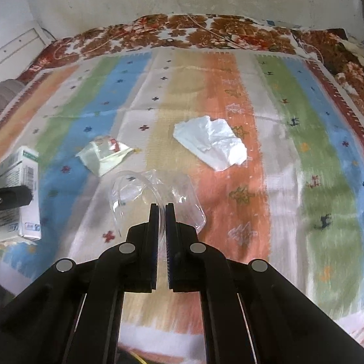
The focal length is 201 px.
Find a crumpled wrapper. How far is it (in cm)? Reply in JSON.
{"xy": [101, 156], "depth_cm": 34.3}
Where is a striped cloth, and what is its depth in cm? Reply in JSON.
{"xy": [309, 183], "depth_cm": 27.8}
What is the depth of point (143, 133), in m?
0.409
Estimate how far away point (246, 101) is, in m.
0.433
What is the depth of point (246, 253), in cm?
23.3
